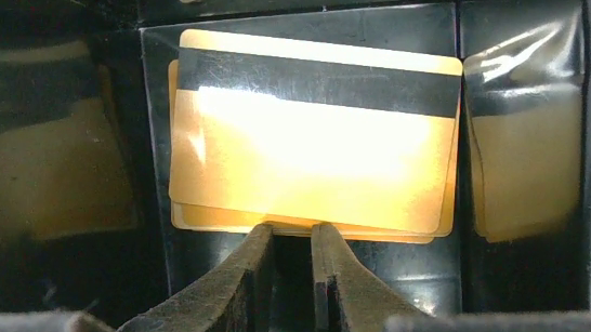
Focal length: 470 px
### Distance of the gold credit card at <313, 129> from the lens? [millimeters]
140 mm, roughly.

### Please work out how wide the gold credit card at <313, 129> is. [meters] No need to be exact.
It measures about 0.05 m.

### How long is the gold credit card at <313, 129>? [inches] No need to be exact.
About 3 in, I think.

